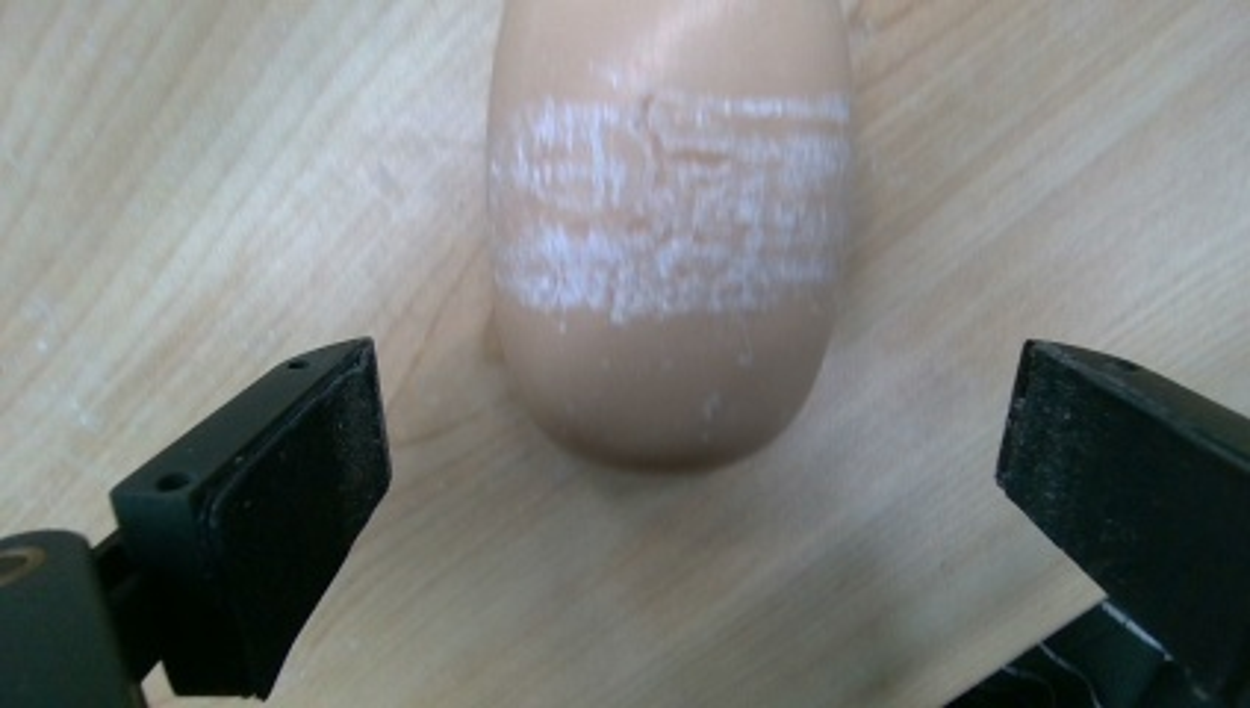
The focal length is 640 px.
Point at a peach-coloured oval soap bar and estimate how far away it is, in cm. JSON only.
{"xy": [670, 101], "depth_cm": 9.0}
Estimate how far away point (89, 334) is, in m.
0.13
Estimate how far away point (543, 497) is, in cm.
13.4
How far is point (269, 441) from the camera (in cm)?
6.7
